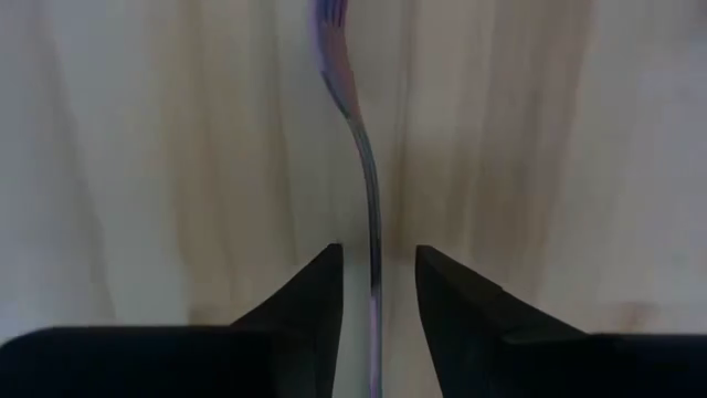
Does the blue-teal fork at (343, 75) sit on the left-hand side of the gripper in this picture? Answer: yes
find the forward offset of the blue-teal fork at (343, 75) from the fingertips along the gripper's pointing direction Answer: 0.006 meters
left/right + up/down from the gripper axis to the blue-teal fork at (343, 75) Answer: left 0.014 meters / up 0.055 meters
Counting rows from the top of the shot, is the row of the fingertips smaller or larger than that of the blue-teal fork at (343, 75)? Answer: larger
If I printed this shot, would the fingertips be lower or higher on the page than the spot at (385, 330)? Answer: higher
